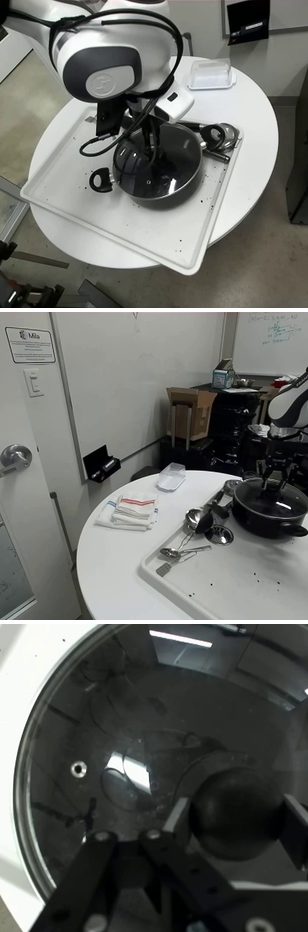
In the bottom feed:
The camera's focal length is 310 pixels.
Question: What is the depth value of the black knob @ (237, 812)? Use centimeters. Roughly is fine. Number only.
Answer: 15

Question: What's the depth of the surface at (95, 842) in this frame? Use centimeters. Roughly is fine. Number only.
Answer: 12

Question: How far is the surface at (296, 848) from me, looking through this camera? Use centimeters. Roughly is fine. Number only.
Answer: 13

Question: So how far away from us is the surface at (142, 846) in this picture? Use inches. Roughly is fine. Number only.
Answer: 4

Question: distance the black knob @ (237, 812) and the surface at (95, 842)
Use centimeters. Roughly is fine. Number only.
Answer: 7

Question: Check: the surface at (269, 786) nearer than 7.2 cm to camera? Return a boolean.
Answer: False

